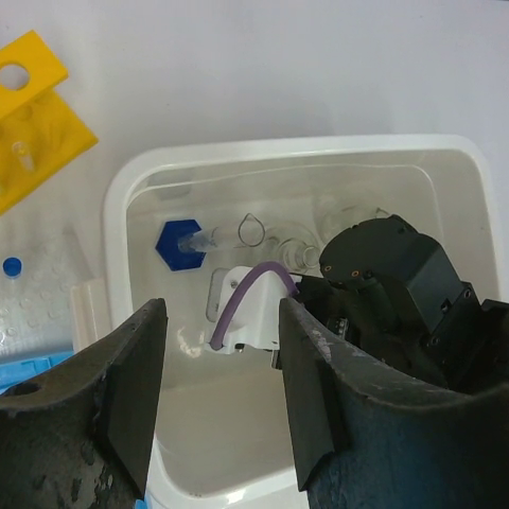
The white tub near column 222, row 451 sits, compared with the yellow tube rack near column 4, row 137, to the right in the photo.
In image terms, the vertical direction the white tub near column 222, row 451 must move to reach the yellow tube rack near column 4, row 137 is up.
